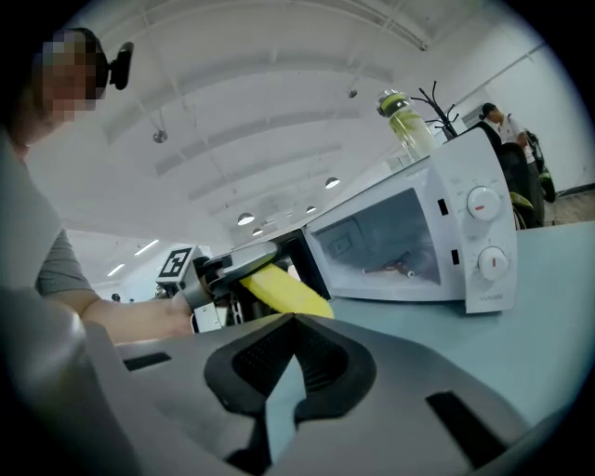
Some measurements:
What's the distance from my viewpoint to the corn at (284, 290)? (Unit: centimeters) 17.0 centimeters
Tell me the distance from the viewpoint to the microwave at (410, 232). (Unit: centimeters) 38.1 centimeters
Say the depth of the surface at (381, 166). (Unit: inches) 151.8 inches
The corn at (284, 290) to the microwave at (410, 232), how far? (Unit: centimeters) 44.3 centimeters
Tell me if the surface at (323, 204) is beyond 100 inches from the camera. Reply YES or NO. YES
